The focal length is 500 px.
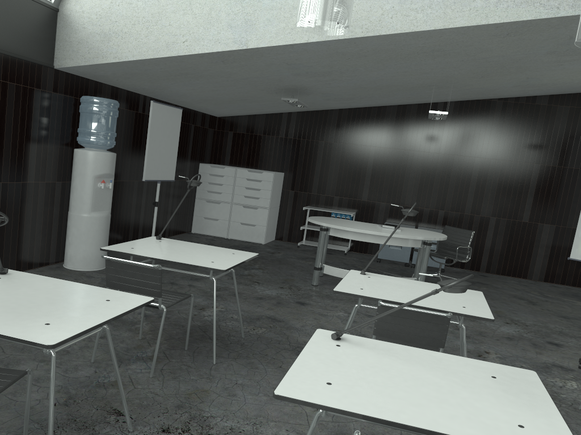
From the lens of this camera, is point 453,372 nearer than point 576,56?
Yes

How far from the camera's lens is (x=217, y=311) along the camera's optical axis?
4.41 metres

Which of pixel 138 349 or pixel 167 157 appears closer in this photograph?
pixel 138 349

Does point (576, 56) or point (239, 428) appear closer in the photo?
point (239, 428)

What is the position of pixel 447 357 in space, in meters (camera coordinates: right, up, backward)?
(0.65, -0.58, -2.07)

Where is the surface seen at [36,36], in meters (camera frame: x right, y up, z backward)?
(-2.32, 1.66, -4.60)

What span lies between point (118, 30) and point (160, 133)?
5.50 ft

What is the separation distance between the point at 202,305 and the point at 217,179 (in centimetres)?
394

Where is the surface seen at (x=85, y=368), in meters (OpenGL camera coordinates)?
(-1.23, -0.91, -3.03)

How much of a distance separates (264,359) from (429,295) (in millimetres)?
1883

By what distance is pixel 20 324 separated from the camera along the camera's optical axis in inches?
73.8

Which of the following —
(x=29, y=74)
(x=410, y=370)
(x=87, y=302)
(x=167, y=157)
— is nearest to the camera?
(x=410, y=370)

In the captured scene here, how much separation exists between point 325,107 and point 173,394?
6.03 metres

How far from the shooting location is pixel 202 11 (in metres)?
4.47

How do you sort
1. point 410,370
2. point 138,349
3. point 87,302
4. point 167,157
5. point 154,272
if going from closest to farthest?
point 410,370
point 87,302
point 154,272
point 138,349
point 167,157

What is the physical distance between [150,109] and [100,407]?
412cm

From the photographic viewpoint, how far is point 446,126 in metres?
7.81

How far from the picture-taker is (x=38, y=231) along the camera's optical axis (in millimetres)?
5007

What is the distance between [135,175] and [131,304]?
4.57 meters

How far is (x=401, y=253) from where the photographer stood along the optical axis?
758cm

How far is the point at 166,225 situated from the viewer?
12.7 ft

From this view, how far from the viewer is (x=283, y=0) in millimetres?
4290

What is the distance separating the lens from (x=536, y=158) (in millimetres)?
7524
